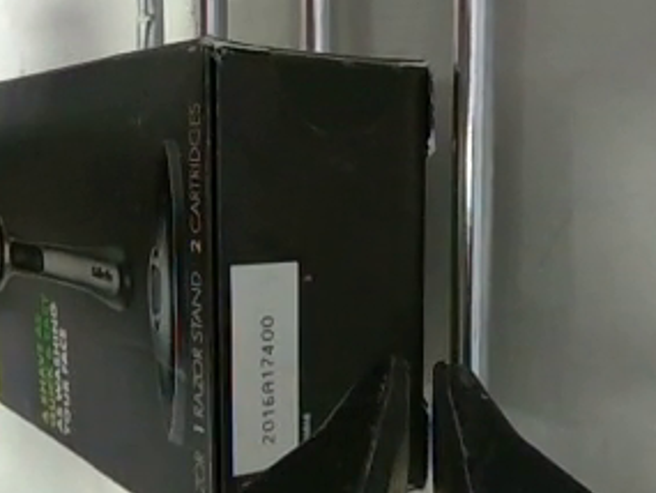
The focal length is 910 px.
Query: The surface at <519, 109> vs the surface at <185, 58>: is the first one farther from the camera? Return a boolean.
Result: True
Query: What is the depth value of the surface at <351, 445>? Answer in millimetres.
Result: About 103 millimeters
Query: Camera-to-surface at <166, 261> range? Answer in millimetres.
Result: About 182 millimeters
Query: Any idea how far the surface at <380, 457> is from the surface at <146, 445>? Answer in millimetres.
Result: About 105 millimeters
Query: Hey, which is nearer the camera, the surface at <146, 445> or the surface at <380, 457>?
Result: The surface at <380, 457>
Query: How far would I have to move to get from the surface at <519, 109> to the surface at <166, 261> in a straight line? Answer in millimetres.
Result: About 92 millimeters
